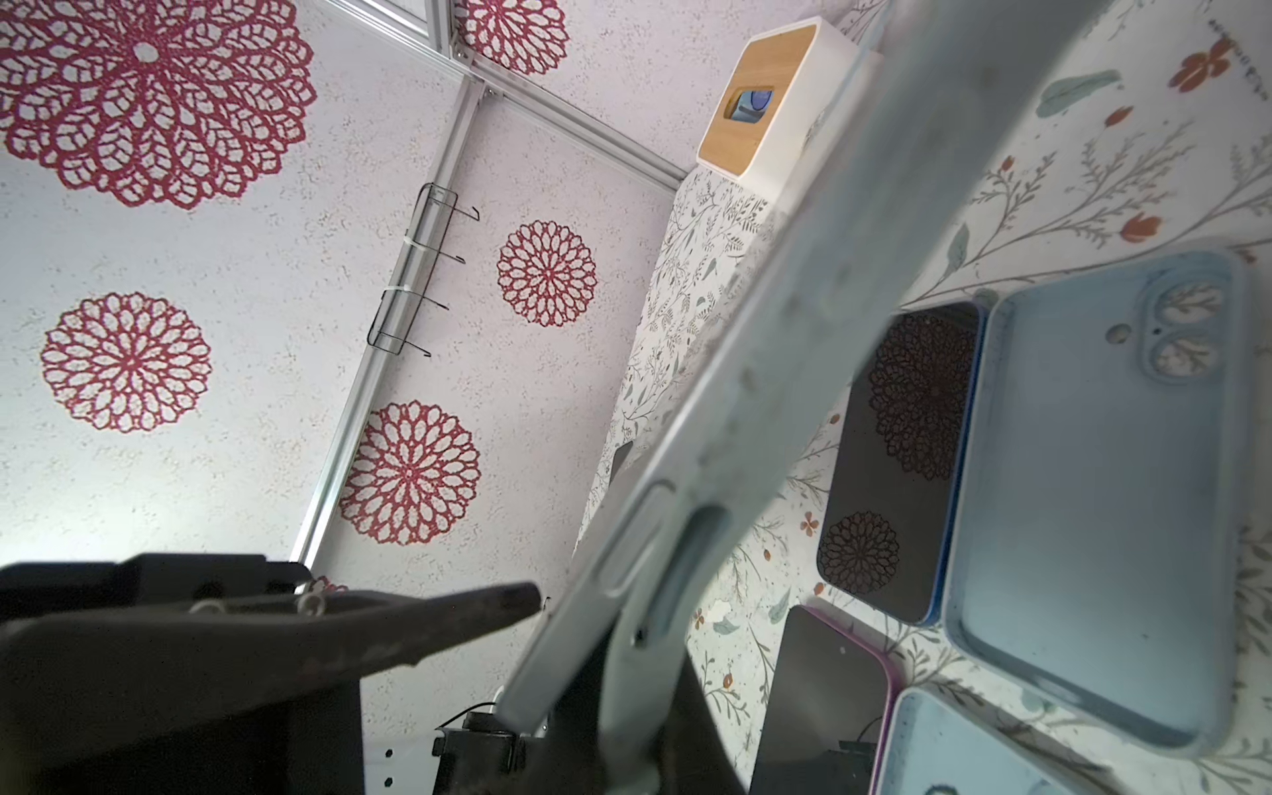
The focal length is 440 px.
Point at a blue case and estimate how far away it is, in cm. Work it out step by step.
Pixel: (1097, 525)
Opposite edges: (1083, 714), (1115, 267)
Span in pixels = sqrt((1115 - 1083)^2 + (714 - 267)^2) = 448 px
Real span ≈ 15.4 cm
Distance from the camera = focal length * real span / span in pixels = 440 * 15.4 / 448 = 15.1 cm
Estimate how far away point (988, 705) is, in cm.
17.3
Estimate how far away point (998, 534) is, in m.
0.186
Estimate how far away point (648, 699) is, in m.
0.063
